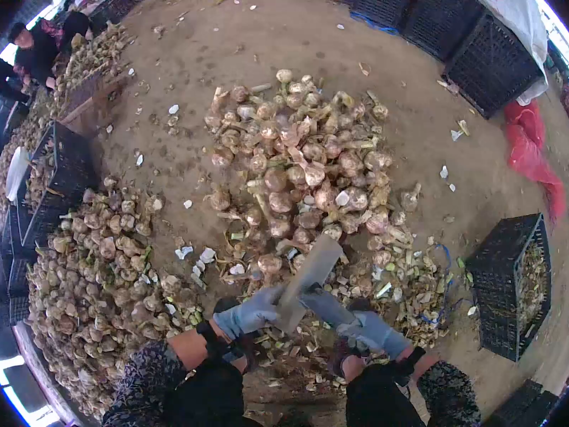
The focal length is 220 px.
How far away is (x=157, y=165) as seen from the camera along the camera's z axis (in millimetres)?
609

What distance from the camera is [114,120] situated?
64.8 cm

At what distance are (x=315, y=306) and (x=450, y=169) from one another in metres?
0.650

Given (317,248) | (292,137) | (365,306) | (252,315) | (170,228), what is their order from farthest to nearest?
(170,228), (365,306), (292,137), (317,248), (252,315)

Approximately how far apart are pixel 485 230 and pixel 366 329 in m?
0.625

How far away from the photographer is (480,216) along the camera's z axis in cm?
56.4

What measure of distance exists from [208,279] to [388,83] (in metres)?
0.876

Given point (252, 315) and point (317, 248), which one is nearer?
point (252, 315)

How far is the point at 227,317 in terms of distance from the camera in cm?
33.2

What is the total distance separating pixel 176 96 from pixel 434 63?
1110 millimetres

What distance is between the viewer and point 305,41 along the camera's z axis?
2.120ft

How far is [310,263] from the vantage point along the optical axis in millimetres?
388

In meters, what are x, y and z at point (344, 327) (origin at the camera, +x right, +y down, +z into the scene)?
(0.116, 0.223, 0.378)

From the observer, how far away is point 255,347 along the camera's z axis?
53.3 cm

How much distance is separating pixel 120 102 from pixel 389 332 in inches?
47.47

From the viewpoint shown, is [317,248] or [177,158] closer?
[317,248]

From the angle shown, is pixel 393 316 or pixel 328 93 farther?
pixel 328 93

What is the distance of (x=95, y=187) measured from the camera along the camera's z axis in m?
0.619

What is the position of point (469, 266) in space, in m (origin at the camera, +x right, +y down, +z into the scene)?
(0.637, 0.187, 0.538)

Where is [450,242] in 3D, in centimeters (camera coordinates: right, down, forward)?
(54.1, 9.7, 56.1)

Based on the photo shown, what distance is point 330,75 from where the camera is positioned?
0.634m

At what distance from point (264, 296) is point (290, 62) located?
0.740 m

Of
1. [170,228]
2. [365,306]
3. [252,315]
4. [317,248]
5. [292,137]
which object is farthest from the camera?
[170,228]
